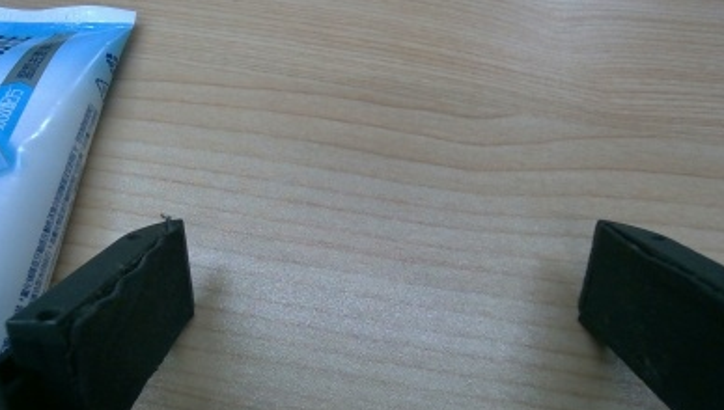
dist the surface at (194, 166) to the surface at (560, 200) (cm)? About 10.2 cm
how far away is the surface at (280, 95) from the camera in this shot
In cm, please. About 12.6 cm
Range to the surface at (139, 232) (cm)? About 7.5 cm
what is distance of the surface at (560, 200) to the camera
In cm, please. About 11.1 cm
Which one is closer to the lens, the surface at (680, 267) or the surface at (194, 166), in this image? The surface at (680, 267)
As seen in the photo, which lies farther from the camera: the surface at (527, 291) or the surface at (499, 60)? The surface at (499, 60)
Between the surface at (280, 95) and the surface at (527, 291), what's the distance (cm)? About 9.0 cm
